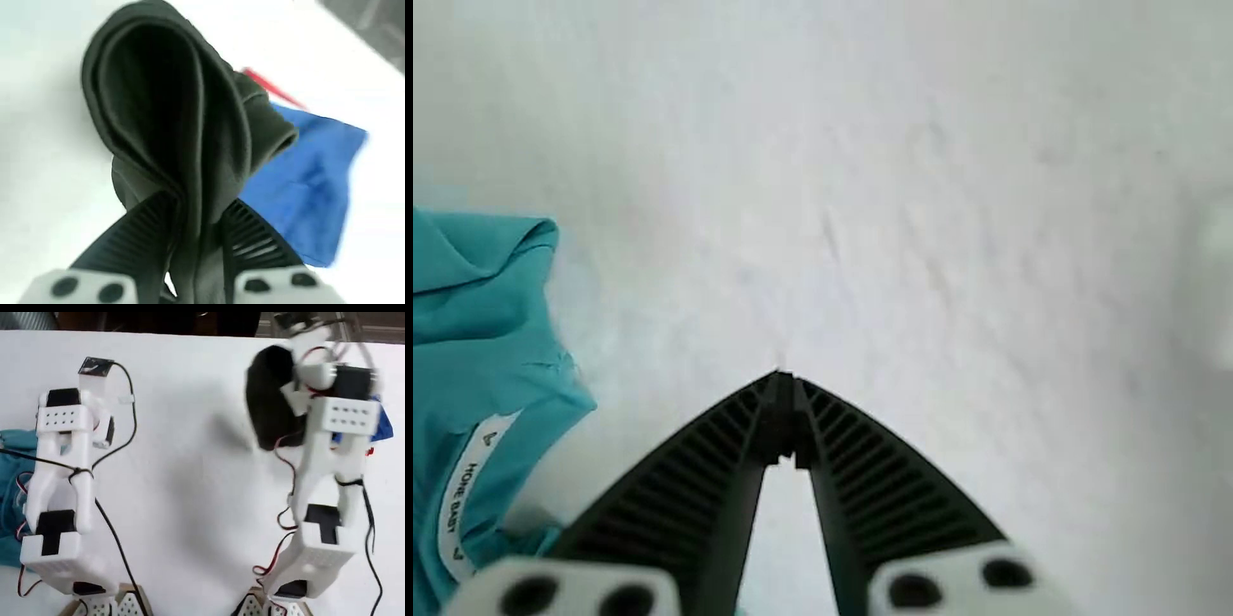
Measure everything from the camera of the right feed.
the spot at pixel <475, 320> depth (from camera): 6.8 inches.
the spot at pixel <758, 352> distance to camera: 7.8 inches.
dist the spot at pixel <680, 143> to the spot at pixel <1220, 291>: 7.0 inches.
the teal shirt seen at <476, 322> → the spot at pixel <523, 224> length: 1.3 inches.
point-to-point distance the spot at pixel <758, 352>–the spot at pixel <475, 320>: 3.4 inches.
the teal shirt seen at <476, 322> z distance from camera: 6.8 inches.
